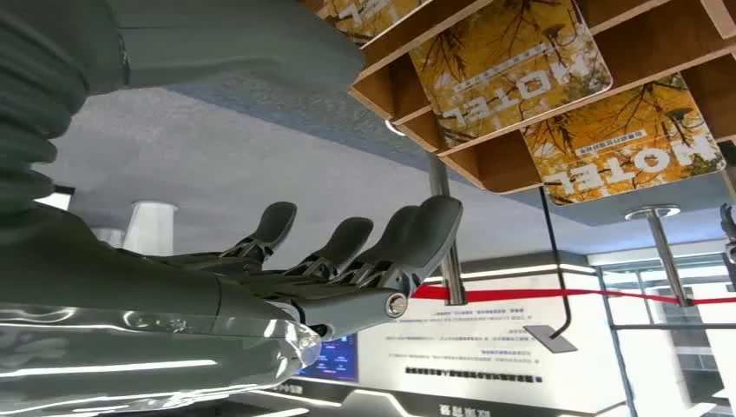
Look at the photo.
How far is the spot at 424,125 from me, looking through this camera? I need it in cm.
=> That's 13.9 cm.
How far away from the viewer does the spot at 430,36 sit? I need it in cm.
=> It's roughly 11.4 cm from the lens.
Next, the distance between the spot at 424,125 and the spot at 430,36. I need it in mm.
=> That's roughly 33 mm.
